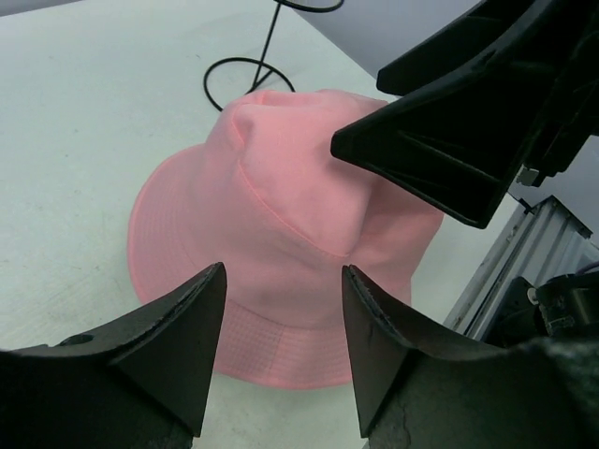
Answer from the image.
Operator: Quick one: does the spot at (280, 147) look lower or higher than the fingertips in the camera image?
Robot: In the camera image, the spot at (280, 147) appears higher than the fingertips.
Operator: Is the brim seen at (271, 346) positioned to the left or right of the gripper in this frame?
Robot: The brim seen at (271, 346)? left.
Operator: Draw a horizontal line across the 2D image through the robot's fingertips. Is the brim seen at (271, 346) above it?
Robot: No.
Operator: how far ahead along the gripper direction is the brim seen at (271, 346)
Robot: Around 1.9 centimeters to go.
